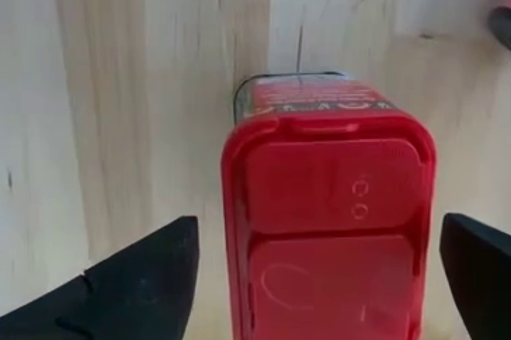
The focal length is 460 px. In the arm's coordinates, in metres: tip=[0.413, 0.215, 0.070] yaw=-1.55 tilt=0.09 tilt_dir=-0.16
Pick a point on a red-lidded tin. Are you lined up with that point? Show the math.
Red-lidded tin: at (324, 249)
Going straight down, the gripper lands at: (331, 237)
Gap right in the picture ≈ -0.003 m
Gap up in the picture ≈ 0.001 m
Picture right, in the arm's axes = (cos(yaw), sin(yaw)) = (cos(-1.55), sin(-1.55)) = (0.021, -1.000)
Picture up, in the arm's axes = (-sin(yaw), cos(yaw)) = (1.000, 0.021)
Move = gap right * picture right + gap up * picture up = -0.003 * (0.021, -1.000) + 0.001 * (1.000, 0.021) = (0.001, 0.003) m
Goal = tip + move = (0.413, 0.215) + (0.001, 0.003) = (0.414, 0.218) m
Length of the move = sqrt(0.001^2 + 0.003^2) = 0.003 m
Lined up (within 0.02 m)? 0.003 < 0.02, so yes
